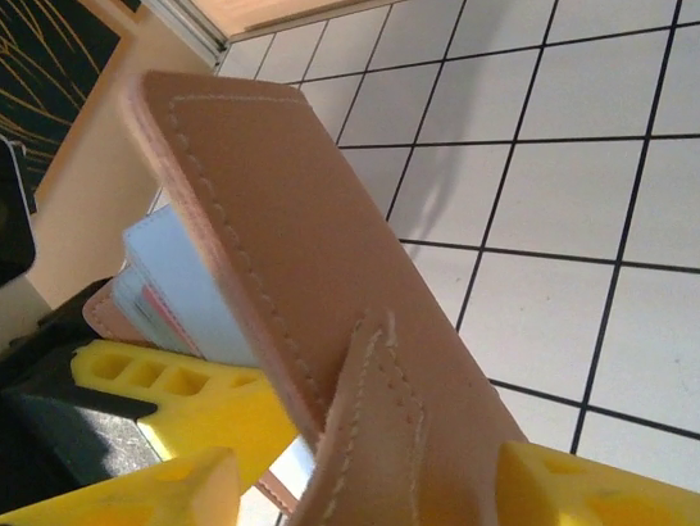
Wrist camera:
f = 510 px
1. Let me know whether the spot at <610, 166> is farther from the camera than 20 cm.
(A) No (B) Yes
B
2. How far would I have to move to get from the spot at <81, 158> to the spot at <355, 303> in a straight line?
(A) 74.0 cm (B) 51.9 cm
A
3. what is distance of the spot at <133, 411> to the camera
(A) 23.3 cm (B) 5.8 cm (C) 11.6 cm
C
